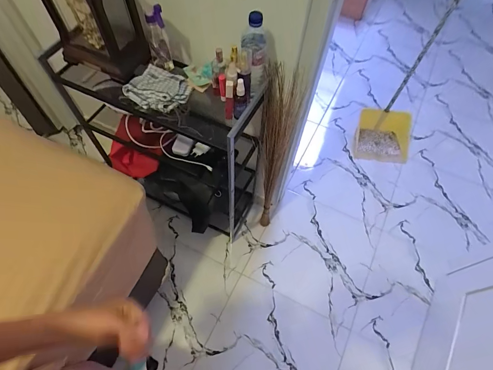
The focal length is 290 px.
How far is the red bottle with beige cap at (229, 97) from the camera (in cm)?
74.6
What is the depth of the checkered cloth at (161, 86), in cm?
79.0
